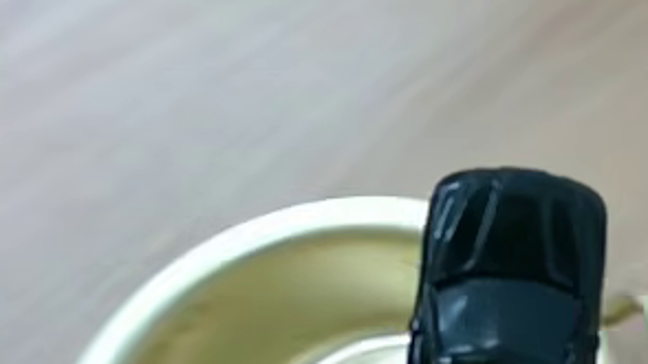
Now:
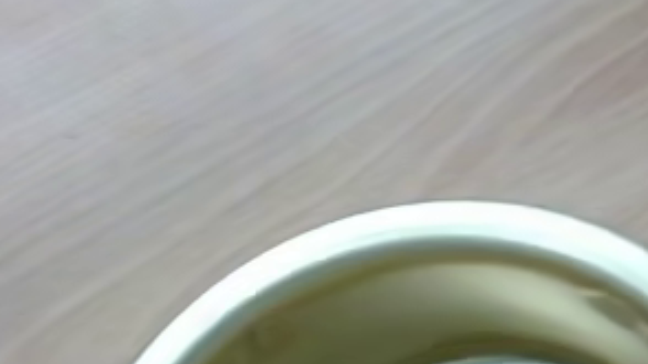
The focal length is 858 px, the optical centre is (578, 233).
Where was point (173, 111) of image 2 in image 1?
[107, 181]
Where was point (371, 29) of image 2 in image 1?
[261, 99]
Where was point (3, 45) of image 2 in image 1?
out of view
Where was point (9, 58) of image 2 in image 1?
out of view
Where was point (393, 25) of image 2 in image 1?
[278, 93]
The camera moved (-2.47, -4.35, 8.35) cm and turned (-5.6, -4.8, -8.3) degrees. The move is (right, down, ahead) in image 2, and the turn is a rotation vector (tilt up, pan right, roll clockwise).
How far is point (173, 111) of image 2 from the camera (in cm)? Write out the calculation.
Same point in image 1: (107, 181)
Lens distortion: small
Corrected for the turn = (107, 181) rotated by (5.6, 4.8, 8.3) degrees = (208, 39)
Disparity in y = 39 - 111 = -72 px
Pixels from centre = 39 - 233 = -194 px
Depth = (focal length * move down - pixels from centre * move ahead) / disparity = (858 * (-4.35) - (-194) * 8.35) / (-72) = (-3732.3 - (-1619.9)) / (-72) = -2112.4 / (-72) = 29.3 cm
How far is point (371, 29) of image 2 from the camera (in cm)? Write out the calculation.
Same point in image 1: (261, 99)
Lens distortion: small
Corrected for the turn = (261, 99) rotated by (5.6, 4.8, 8.3) degrees = (362, -23)
Disparity in y = -23 - 29 = -52 px
Pixels from centre = -23 - 233 = -256 px
Depth = (focal length * move down - pixels from centre * move ahead) / disparity = (858 * (-4.35) - (-256) * 8.35) / (-52) = (-3732.3 - (-2137.6)) / (-52) = -1594.7 / (-52) = 30.7 cm
